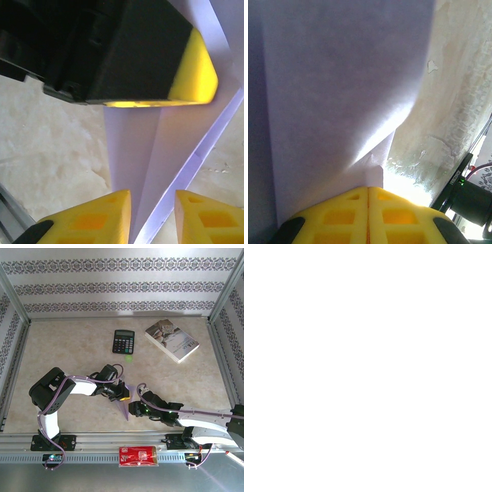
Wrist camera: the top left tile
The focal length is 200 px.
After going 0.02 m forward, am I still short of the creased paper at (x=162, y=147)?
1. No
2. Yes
2.
